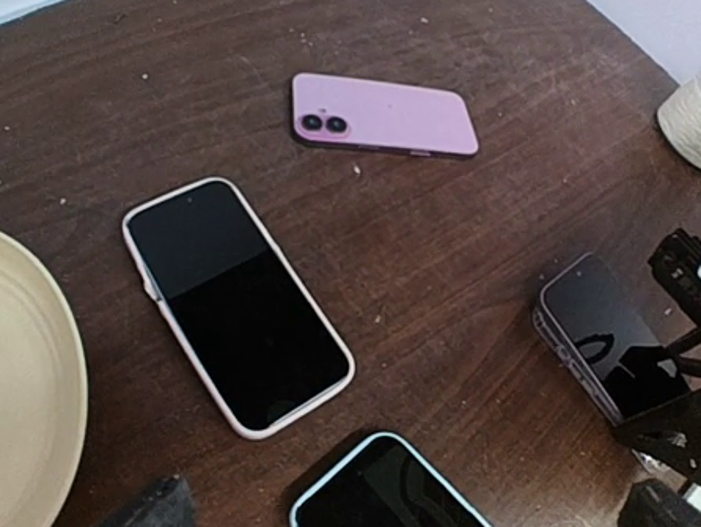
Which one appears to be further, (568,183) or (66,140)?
(568,183)

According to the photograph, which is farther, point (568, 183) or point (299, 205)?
point (568, 183)

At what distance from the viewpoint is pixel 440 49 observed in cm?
47.0

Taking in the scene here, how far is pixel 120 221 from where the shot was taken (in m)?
0.304

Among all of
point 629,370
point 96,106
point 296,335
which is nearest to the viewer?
point 296,335

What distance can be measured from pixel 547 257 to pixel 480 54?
232 mm

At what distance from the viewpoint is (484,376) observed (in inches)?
12.26

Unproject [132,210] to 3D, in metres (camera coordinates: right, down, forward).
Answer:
(-0.136, -0.032, 0.311)

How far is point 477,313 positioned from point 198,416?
18.2 cm

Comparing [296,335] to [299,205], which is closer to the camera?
[296,335]

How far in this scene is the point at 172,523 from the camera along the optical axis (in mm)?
89

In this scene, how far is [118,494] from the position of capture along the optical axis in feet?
0.757

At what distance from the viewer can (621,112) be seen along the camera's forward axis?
0.502m

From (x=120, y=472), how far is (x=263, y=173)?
0.206 m

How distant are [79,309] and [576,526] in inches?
12.39

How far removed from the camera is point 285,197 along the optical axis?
342mm

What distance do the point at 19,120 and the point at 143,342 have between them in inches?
7.68

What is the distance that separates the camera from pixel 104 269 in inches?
11.31

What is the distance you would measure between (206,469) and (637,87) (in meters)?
0.600

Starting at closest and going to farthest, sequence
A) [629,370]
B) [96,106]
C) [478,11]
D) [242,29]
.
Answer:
1. [629,370]
2. [96,106]
3. [242,29]
4. [478,11]

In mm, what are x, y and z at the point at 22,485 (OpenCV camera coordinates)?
(-164, 109, 214)

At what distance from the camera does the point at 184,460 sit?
248 millimetres

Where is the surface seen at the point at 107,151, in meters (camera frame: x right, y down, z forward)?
(-0.164, -0.073, 0.326)
